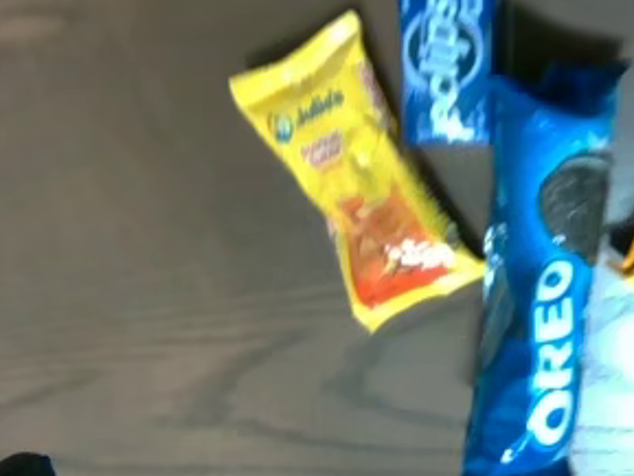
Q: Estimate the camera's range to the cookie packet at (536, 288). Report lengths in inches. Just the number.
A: 10.3
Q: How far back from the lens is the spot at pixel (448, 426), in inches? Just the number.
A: 13.7
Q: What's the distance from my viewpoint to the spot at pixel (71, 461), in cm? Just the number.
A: 47.3
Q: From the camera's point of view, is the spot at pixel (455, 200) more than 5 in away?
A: yes
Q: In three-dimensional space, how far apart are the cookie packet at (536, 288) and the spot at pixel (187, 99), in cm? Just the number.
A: 18.7
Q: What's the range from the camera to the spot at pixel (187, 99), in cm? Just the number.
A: 34.6
